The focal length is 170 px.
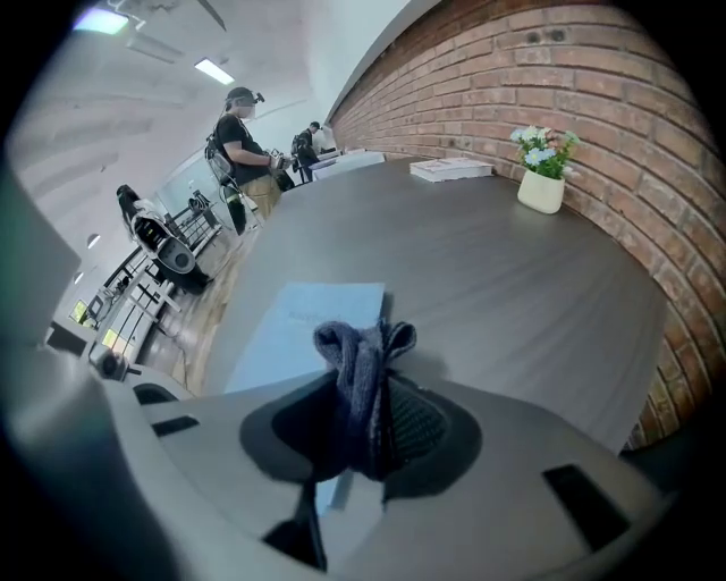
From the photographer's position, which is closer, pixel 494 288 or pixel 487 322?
pixel 487 322

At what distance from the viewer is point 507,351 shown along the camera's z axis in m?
0.123

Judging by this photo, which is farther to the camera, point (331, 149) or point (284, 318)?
point (331, 149)

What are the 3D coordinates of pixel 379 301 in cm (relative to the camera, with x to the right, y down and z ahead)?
(1.9, 1.6, 18.2)

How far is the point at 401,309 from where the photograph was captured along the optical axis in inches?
7.18

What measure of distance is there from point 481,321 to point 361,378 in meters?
0.137

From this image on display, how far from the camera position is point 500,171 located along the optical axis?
0.418 metres

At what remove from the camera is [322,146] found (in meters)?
3.150

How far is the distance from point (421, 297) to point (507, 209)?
0.310 meters

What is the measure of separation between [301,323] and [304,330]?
1.2 cm

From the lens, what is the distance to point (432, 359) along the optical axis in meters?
0.139

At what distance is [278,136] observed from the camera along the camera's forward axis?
281.5cm

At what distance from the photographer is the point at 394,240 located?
276 millimetres

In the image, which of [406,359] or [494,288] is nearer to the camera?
[406,359]

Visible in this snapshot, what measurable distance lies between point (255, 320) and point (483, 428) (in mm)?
282

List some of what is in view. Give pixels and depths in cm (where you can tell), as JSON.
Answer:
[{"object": "bunched dark blue-grey cloth", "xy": [361, 373], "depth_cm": 8.6}, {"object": "brick wall", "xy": [590, 101]}, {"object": "person", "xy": [241, 142]}]

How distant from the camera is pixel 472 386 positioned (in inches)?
4.52

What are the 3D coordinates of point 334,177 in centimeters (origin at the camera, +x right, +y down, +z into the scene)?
(-14.2, -55.8, 78.3)
